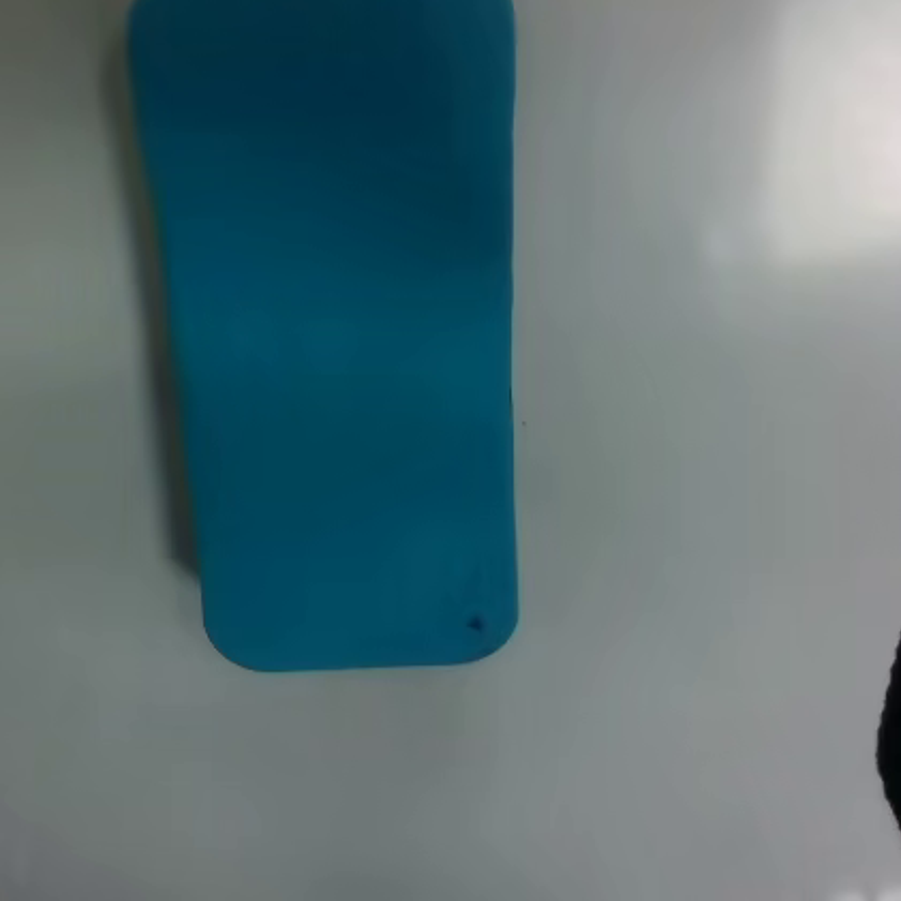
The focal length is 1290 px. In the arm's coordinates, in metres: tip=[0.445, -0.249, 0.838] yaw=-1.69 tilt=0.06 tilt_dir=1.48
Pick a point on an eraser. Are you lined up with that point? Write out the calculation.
Eraser: pixel (328, 304)
Going straight down, the gripper lands at: (364, 398)
Offset right in the picture ~ -0.006 m
Offset up in the picture ~ 0.015 m
Picture right, in the arm's axes = (cos(yaw), sin(yaw)) = (cos(-1.69), sin(-1.69)) = (-0.119, -0.993)
Picture up, in the arm's axes = (-sin(yaw), cos(yaw)) = (0.993, -0.119)
Move = offset right * picture right + offset up * picture up = -0.006 * (-0.119, -0.993) + 0.015 * (0.993, -0.119) = (0.016, 0.004) m
New position = tip + move = (0.445, -0.249) + (0.016, 0.004) = (0.461, -0.245) m
Distance to move = sqrt(0.016**2 + 0.004**2) = 0.016 m
Lined up (within 0.02 m)? 0.016 < 0.02, so yes
